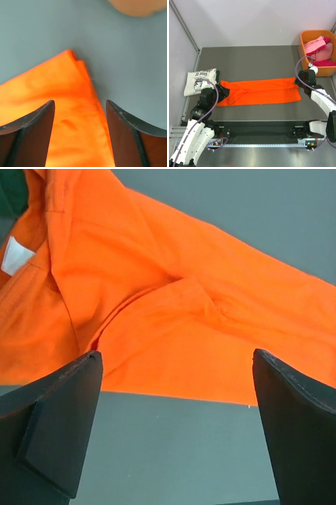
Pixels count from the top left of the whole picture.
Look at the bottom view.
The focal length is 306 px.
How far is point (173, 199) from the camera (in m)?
0.332
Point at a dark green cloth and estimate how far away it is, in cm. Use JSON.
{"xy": [5, 177], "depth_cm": 22.7}
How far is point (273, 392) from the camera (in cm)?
11.6
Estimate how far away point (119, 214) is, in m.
0.273
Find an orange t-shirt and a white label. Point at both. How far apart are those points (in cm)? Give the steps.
Orange t-shirt: at (179, 294), depth: about 30.2 cm
White label: at (17, 256), depth: about 23.4 cm
Gap in the image plane: about 12.8 cm
Depth gap = 30.2 - 23.4 = 6.8 cm
Distance = sqrt(gap in the image plane^2 + depth gap^2) = sqrt(12.8^2 + 6.8^2) = 14.5 cm
